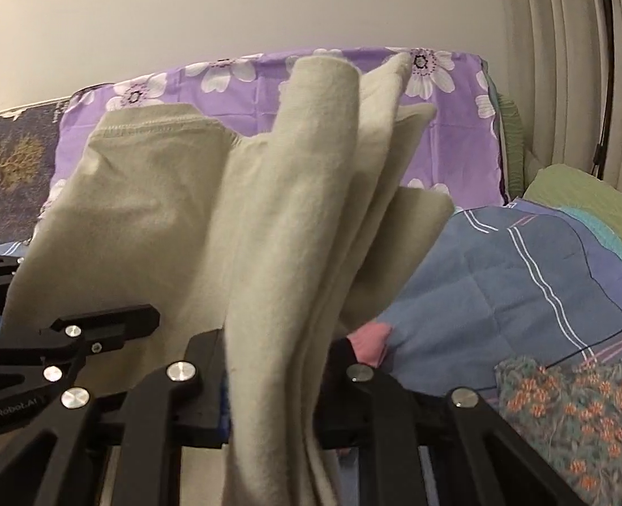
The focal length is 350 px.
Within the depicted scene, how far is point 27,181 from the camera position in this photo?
0.91 m

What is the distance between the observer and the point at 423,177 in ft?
3.00

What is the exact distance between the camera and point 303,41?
0.94 meters

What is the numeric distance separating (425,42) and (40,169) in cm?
139.7

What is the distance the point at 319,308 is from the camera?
88 millimetres

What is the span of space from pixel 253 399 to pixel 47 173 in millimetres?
1256

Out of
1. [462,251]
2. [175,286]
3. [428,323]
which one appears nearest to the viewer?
[175,286]

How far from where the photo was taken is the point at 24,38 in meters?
0.85

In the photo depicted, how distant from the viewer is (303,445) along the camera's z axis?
8.1cm

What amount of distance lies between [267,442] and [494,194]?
1001 mm

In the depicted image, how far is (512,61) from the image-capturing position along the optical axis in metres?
0.98

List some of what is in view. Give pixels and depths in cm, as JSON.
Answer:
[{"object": "cream garment", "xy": [295, 219], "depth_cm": 8.5}, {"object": "quilt", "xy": [522, 288], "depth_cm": 47.7}]

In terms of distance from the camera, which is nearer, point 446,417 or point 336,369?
point 446,417

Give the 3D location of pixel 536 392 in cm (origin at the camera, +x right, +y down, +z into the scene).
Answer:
(26.4, 16.6, 31.7)

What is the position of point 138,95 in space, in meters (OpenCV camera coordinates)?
(-0.540, -0.495, 0.924)

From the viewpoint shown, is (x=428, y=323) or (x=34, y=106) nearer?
(x=428, y=323)

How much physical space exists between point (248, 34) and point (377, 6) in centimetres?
43.6

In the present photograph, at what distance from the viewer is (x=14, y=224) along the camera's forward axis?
881 mm
